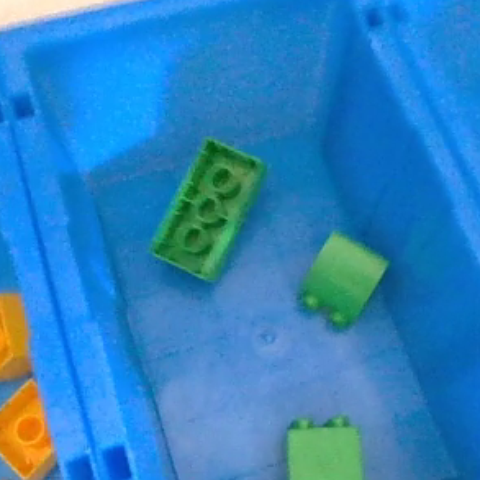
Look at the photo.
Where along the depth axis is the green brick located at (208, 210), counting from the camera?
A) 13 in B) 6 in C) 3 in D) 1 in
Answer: A)
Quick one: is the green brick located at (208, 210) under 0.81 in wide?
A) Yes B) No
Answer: B)
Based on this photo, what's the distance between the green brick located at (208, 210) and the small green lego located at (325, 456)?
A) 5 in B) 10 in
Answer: A)
